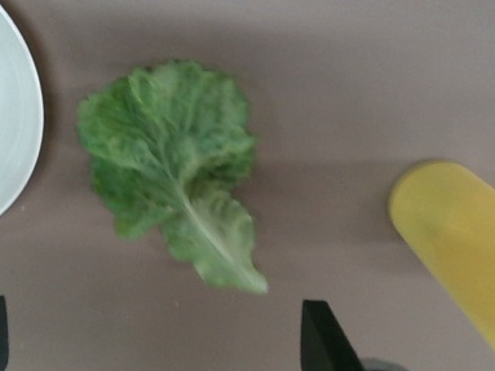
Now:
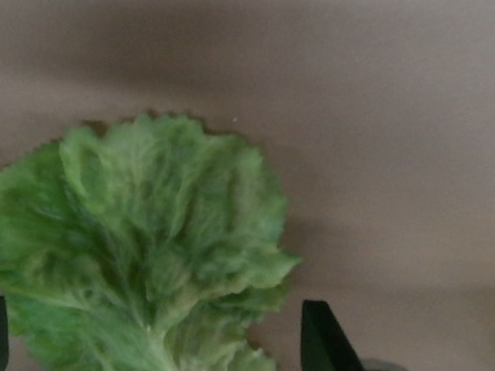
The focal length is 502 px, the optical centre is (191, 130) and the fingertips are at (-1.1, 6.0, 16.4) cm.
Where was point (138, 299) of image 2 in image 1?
[169, 162]
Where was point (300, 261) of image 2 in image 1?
[255, 139]
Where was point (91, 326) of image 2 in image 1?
[141, 184]
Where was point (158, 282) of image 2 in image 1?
[180, 151]
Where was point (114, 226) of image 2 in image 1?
[156, 121]
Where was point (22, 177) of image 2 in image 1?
[106, 97]
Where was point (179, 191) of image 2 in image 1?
[190, 102]
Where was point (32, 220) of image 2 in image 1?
[111, 120]
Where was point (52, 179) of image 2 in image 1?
[121, 99]
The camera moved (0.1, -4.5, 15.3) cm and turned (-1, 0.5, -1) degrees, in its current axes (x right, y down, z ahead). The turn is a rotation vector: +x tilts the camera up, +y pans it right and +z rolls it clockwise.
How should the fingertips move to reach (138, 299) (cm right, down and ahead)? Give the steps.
In image 1: (169, 162)
Lens distortion: small
With the camera's turn undone = (169, 162) rotated by (1, -0.5, 1) degrees = (164, 153)
Disparity in y = 153 − 299 = -146 px
Pixels from centre = 153 − 130 = 23 px
Depth = (focal length × move down − pixels from centre × move ahead) / disparity = (502 × (-4.5) − 23 × 15.3) / (-146) = (-2259 − 351.9) / (-146) = -2610.9 / (-146) = 17.9 cm
Right of the camera = (x − centre x) × depth / focal length = (138 − 191) × 17.9 / 502 = -1.9 cm
Down from the camera = (y − centre y) × depth / focal length = (299 − 130) × 17.9 / 502 = 6.0 cm
From the fingertips = (right, down, depth) − fingertips = (-1.9, 6.0, 17.9) − (-1.1, 6.0, 16.4) = (-0.8, 0.0, 1.5) cm
Between the fingers? no
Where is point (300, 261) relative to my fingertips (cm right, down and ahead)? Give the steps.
In image 1: (255, 139)
Lens distortion: small
With the camera's turn undone = (255, 139) rotated by (1, -0.5, 1) degrees = (250, 131)
Disparity in y = 131 − 261 = -130 px
Pixels from centre = 131 − 130 = 1 px
Depth = (focal length × move down − pixels from centre × move ahead) / disparity = (502 × (-4.5) − 1 × 15.3) / (-130) = (-2259 − 15.3) / (-130) = -2274.3 / (-130) = 17.5 cm
Right of the camera = (x − centre x) × depth / focal length = (300 − 191) × 17.5 / 502 = 3.8 cm
Down from the camera = (y − centre y) × depth / focal length = (261 − 130) × 17.5 / 502 = 4.6 cm
From the fingertips = (right, down, depth) − fingertips = (3.8, 4.6, 17.5) − (-1.1, 6.0, 16.4) = (4.9, -1.4, 1.1) cm
Between the fingers? maybe
